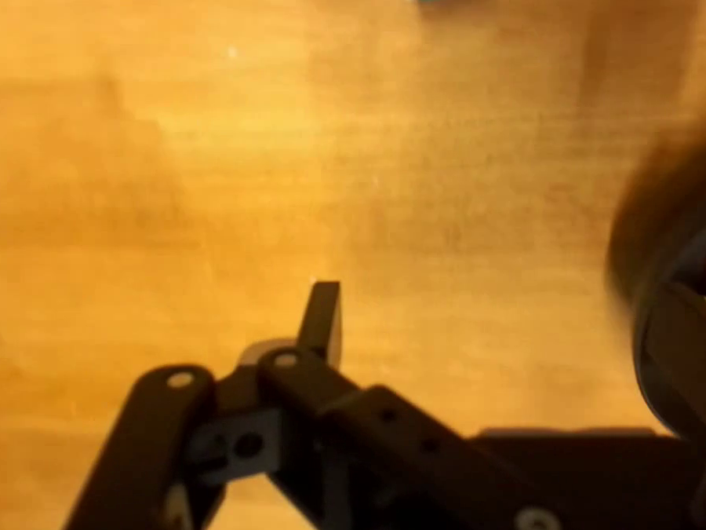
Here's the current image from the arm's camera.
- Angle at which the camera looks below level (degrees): 56 degrees
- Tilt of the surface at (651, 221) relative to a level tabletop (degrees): 1 degree
